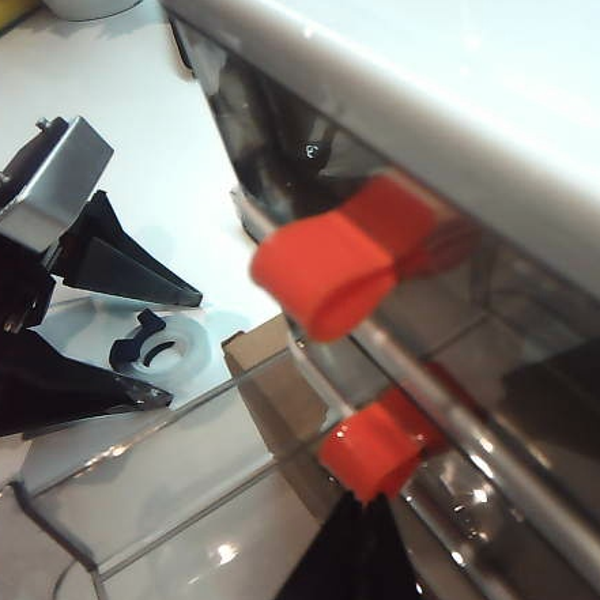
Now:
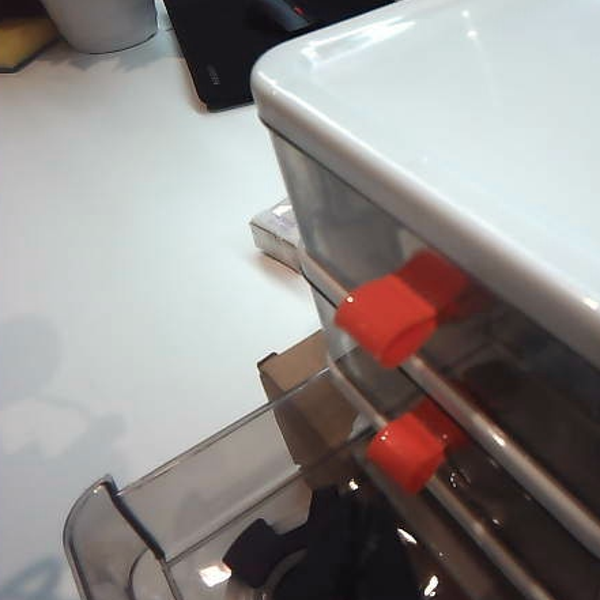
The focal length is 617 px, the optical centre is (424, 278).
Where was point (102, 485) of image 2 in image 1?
[10, 485]
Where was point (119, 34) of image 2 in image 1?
[102, 0]
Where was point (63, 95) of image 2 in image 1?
[42, 63]
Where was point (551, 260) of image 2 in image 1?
[566, 149]
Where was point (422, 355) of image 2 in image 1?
[385, 328]
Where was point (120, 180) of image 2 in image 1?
hidden
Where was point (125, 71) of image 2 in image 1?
[108, 38]
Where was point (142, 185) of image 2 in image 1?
[119, 155]
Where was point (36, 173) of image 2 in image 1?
[9, 143]
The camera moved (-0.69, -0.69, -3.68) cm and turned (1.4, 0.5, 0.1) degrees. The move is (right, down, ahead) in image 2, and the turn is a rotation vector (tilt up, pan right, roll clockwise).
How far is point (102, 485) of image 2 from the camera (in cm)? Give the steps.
Same point in image 1: (10, 485)
Lens distortion: small
Without the rotation = (10, 485) rotated by (-1.4, -0.5, -0.1) degrees = (-1, 504)
Shift in x = -1 - 102 = -103 px
Pixels from centre = -1 - 424 = -425 px
Depth = (focal length × move right - pixels from centre × move ahead) / shift = (617 × (-0.69) - (-425) × (-3.68)) / (-103) = (-425.73 - 1564) / (-103) = -1989.73 / (-103) = 19.3 cm
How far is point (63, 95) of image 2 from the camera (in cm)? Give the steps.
Same point in image 1: (42, 63)
Lens distortion: small
Without the rotation = (42, 63) rotated by (-1.4, -0.5, -0.1) degrees = (37, 79)
Shift in x = 37 - 63 = -26 px
Pixels from centre = 37 - 424 = -387 px
Depth = (focal length × move right - pixels from centre × move ahead) / shift = (617 × (-0.69) - (-387) × (-3.68)) / (-26) = (-425.73 - 1424.16) / (-26) = -1849.89 / (-26) = 71.1 cm
